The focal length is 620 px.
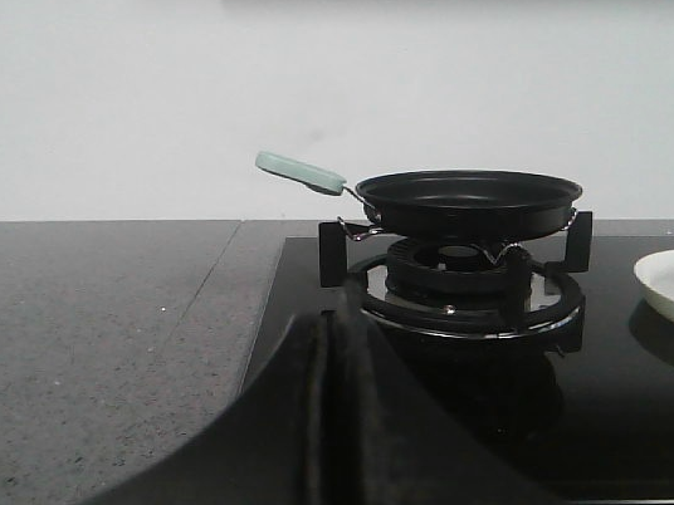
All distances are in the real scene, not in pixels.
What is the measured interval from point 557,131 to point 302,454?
0.714 metres

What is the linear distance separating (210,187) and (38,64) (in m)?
0.232

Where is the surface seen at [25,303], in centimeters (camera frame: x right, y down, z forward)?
(-24.3, 3.9, 48.8)

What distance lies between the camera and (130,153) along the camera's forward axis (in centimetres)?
72.0

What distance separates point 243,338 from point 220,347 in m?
0.018

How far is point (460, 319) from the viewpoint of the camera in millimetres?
408

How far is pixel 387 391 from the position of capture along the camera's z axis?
90mm

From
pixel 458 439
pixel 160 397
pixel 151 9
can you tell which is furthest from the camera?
pixel 151 9

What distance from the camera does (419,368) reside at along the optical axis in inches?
14.52

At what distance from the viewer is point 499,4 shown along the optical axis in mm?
669

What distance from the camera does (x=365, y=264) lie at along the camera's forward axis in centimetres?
51.2

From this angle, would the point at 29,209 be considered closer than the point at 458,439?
No

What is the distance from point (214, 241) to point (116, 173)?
17.3cm

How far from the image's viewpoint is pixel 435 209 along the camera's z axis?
38.1 centimetres

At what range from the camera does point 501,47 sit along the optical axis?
26.93 inches

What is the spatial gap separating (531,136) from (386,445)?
698mm

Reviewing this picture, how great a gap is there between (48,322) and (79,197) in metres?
0.323

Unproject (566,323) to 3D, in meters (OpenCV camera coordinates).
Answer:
(0.155, 0.048, 0.420)

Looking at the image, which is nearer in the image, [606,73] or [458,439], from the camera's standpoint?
[458,439]

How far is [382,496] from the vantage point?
6.5 centimetres

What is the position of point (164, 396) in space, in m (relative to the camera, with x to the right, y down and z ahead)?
(-0.095, 0.079, 0.347)

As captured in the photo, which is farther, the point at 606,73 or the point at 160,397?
the point at 606,73

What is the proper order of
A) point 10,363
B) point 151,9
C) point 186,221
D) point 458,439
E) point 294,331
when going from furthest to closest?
point 186,221 > point 151,9 > point 10,363 > point 294,331 > point 458,439
